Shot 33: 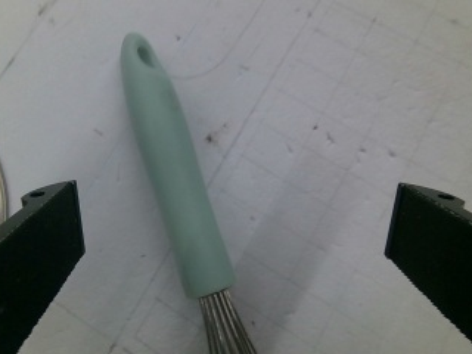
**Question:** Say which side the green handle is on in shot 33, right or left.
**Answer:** Left

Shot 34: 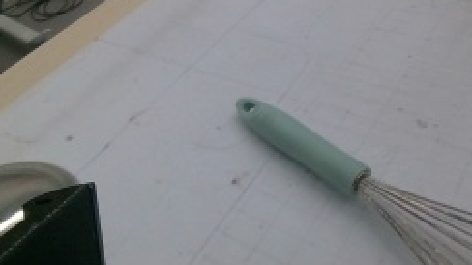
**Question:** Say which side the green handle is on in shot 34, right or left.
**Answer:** Right

